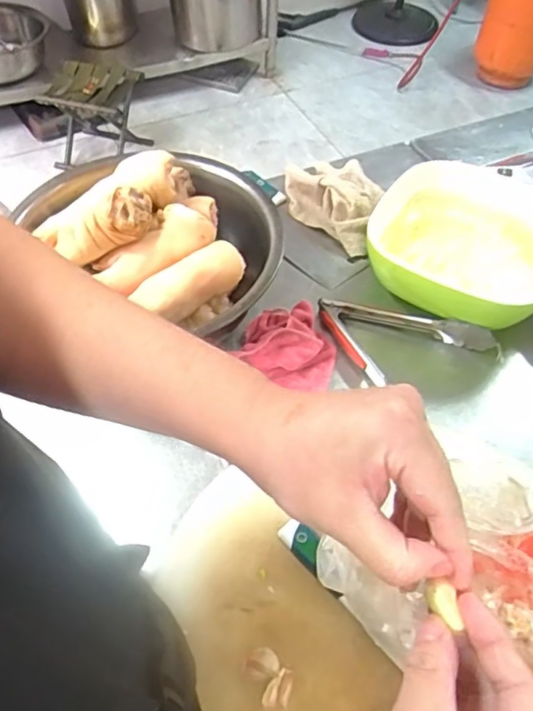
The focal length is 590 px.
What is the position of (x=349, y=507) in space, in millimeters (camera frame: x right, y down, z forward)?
(38, 71, 270)

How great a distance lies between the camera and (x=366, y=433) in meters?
0.266

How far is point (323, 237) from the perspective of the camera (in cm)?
91.1

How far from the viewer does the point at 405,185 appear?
899 millimetres

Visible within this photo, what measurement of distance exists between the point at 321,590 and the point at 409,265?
1.349ft

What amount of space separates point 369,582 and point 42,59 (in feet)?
9.081

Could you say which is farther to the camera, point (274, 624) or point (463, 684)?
point (274, 624)

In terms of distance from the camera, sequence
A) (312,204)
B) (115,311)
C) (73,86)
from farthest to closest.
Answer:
(73,86)
(312,204)
(115,311)

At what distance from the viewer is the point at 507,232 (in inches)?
32.74

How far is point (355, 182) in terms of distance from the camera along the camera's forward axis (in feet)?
3.077

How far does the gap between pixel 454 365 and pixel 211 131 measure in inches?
89.33

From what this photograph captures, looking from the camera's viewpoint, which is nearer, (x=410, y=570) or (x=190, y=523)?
(x=410, y=570)

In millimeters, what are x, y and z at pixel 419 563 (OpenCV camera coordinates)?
(69, 95, 264)

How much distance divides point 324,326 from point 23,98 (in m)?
2.267

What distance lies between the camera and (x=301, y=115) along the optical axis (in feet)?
9.048

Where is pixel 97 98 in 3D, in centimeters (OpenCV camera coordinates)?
(-73.8, -111.9, 259.0)

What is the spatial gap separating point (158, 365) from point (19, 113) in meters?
2.627

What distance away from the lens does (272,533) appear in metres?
0.575

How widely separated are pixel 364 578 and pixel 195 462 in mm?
301

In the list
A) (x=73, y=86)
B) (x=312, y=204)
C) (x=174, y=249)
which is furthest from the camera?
(x=73, y=86)

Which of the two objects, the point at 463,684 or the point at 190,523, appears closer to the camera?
the point at 463,684

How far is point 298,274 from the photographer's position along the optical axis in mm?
863

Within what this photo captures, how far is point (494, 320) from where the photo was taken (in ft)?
2.446
